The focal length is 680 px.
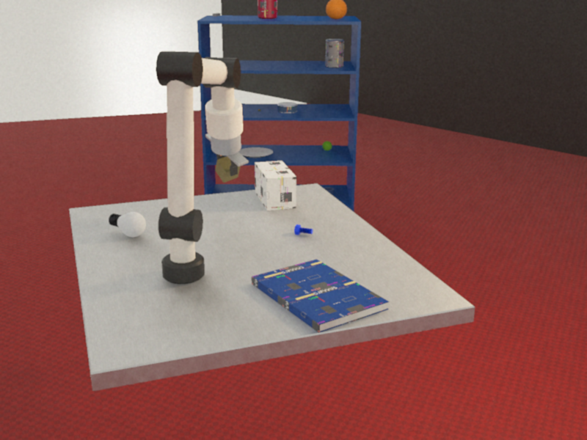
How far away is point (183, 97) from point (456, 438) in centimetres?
119.4

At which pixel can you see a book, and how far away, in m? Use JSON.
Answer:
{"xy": [319, 295], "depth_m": 1.115}

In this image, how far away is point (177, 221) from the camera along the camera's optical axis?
1.152m

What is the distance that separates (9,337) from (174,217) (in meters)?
1.388

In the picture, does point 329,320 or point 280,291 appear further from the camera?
point 280,291

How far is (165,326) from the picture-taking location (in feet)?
3.424

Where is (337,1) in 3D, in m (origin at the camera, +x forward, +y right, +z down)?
(2.714, 0.177, -0.871)

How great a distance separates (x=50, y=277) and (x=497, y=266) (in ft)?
5.932

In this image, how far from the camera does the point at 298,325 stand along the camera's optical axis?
41.26 inches

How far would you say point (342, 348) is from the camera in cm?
220.8

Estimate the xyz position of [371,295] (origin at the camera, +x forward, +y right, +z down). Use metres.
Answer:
(1.116, 0.128, 0.123)

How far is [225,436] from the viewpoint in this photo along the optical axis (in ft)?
5.881

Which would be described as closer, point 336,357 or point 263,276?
point 263,276

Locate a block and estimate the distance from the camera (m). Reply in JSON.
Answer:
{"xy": [224, 169], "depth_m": 1.418}

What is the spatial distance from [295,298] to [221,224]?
1.333 feet

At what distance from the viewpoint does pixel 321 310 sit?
41.93 inches

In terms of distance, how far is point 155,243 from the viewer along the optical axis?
4.443ft

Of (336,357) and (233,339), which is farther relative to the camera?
(336,357)

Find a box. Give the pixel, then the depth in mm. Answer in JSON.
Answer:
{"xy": [275, 185], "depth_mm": 1524}

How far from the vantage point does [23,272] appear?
9.000ft

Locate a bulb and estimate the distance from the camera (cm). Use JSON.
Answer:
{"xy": [128, 223], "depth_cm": 135.7}
